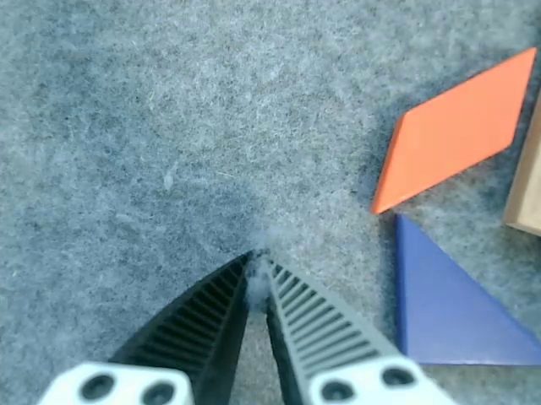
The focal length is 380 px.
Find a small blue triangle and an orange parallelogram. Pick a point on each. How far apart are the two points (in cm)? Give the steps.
Small blue triangle: at (451, 322), depth ≈ 11.7 cm
Orange parallelogram: at (467, 124), depth ≈ 12.1 cm
Gap across the image ≈ 6.2 cm
Depth gap = 12.1 - 11.7 = 0.4 cm
Total distance = √(gap across the image² + depth gap²) = √(6.2² + 0.4²) = 6.2 cm
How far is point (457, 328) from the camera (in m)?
0.12
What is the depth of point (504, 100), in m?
0.12
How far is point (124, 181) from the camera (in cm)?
13.7
